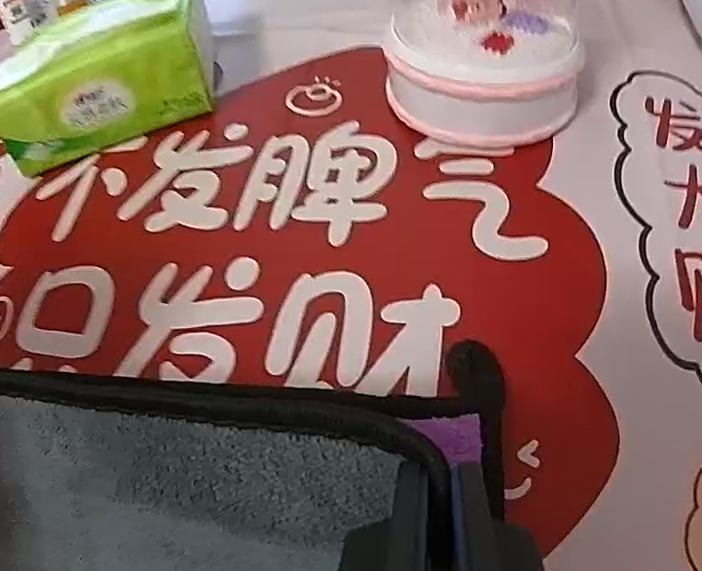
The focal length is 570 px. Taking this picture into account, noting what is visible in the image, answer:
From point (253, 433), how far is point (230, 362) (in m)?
0.043

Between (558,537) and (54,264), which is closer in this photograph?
(558,537)

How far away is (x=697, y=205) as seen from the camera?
23.6 centimetres

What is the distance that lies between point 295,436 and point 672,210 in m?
0.200

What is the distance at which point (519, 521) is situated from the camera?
0.553ft

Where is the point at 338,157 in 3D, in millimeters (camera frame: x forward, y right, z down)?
(281, -7, -65)

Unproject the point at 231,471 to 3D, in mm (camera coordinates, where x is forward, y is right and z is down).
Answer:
(176, -41, 60)

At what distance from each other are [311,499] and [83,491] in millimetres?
88

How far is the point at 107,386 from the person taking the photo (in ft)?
0.697

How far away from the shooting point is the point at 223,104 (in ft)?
1.065

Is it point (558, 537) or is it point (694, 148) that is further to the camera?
point (694, 148)

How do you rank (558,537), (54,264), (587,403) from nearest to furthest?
(558,537), (587,403), (54,264)

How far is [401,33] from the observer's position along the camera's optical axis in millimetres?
268

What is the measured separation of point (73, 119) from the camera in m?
0.292

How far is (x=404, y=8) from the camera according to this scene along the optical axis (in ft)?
0.904

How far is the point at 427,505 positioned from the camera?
10.4 cm

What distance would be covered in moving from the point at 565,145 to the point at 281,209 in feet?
0.478

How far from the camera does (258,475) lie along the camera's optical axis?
0.174 metres

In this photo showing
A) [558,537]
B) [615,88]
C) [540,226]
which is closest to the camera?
[558,537]

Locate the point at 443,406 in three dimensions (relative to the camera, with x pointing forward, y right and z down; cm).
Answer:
(18.0, 3.0, 4.0)

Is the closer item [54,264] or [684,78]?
[54,264]

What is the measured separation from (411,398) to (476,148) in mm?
144

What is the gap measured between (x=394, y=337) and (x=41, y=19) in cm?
49.9
